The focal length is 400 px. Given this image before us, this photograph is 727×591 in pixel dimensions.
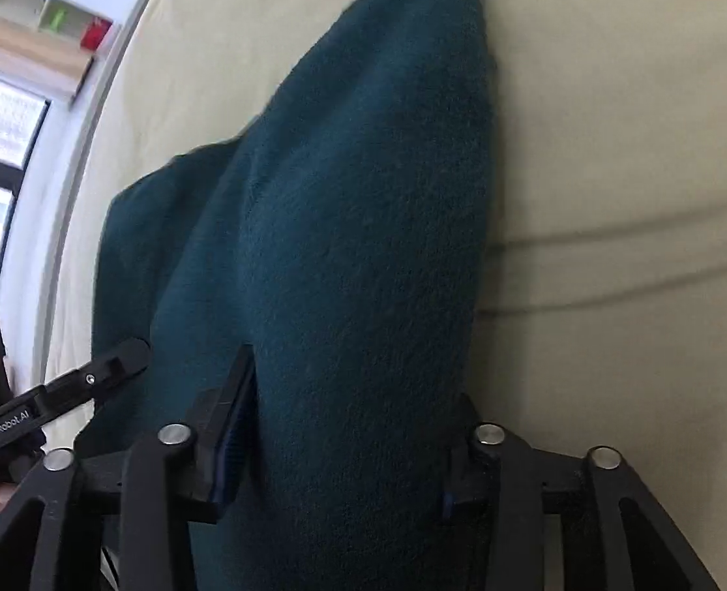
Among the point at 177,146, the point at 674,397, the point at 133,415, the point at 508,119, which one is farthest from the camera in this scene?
the point at 177,146

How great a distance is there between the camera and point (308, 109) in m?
0.132

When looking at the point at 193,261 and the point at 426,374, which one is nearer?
the point at 426,374

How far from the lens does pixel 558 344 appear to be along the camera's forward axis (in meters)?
0.102

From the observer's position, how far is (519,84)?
120mm

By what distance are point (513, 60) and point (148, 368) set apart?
21.5 centimetres

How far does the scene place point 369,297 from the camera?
0.093m

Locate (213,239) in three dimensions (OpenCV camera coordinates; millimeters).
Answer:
(-61, -22, 155)

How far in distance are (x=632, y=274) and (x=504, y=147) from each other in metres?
0.059

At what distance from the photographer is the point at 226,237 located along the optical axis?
150 mm

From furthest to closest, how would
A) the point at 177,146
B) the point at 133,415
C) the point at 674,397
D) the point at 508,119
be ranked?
1. the point at 177,146
2. the point at 133,415
3. the point at 508,119
4. the point at 674,397

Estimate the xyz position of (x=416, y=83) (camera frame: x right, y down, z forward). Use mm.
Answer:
(17, -63, 109)

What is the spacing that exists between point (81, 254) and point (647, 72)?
561 mm

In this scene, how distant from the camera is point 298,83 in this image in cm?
13.8

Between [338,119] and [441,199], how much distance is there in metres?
0.048

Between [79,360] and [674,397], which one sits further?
[79,360]

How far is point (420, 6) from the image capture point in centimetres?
12.1

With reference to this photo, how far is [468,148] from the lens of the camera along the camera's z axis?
104mm

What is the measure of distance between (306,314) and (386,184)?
0.127 feet

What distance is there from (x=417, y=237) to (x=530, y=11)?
11.0cm

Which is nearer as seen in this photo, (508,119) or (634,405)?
(634,405)

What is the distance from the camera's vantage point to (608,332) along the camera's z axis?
0.093m

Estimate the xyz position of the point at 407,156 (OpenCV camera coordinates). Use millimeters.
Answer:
(12, -37, 103)
